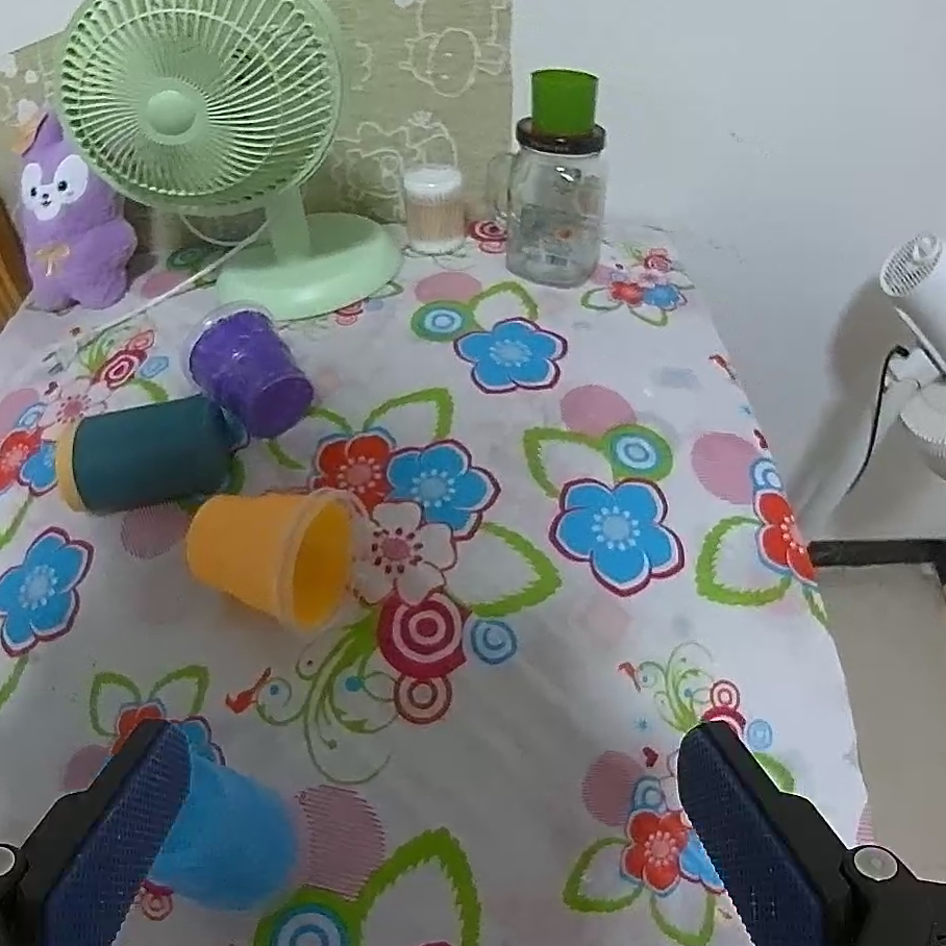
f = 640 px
Which is farther away in this picture, the purple plush toy at [75, 234] or the purple cup at [243, 366]?
purple plush toy

Verify: width of the orange cup at [278, 549] > 2.9 centimeters? Yes or no?
Yes.

How far into the scene is the green fan at [197, 79], counting from the camera in centimetres? Just the number.
30.2

Find the depth of the orange cup at [278, 549]. In centimetres, please. Just the number.
29.7

How long is the orange cup at [278, 549] please in centimetres? Just the number.
9.0

